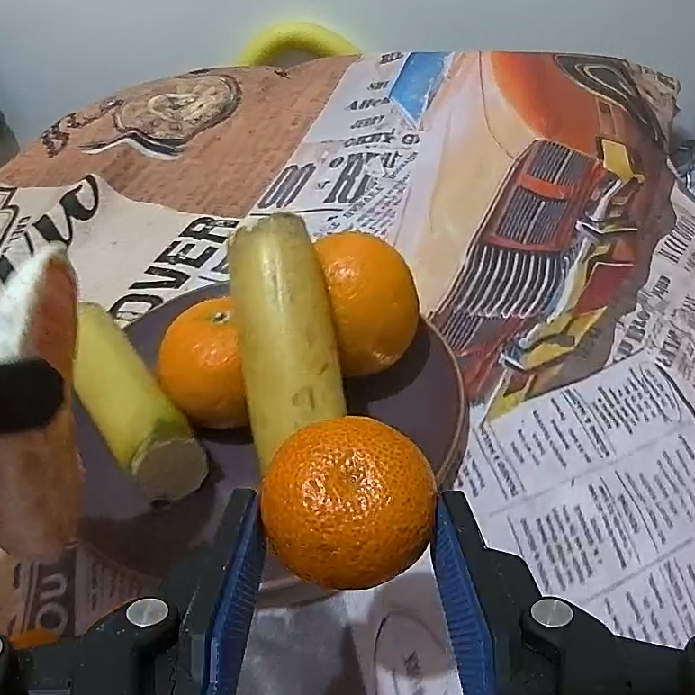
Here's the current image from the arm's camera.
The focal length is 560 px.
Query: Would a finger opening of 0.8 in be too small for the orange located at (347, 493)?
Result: yes
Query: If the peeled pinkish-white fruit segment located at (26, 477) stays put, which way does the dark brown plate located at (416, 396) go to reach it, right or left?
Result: left
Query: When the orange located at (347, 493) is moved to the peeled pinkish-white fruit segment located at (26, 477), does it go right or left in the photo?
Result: left
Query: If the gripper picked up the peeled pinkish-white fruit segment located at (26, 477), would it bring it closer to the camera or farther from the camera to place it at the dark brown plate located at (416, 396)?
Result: farther
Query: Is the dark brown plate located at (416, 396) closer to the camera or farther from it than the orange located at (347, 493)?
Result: farther
